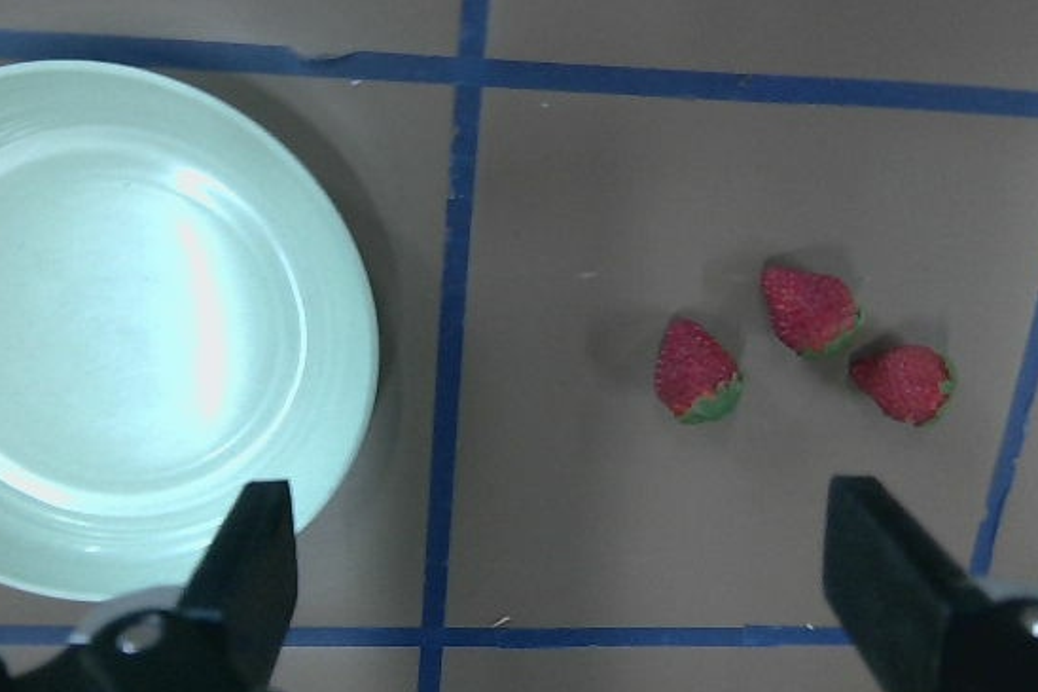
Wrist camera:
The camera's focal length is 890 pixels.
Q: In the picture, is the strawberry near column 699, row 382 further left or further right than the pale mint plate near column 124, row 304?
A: right
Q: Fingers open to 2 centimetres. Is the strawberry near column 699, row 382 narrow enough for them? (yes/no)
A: no
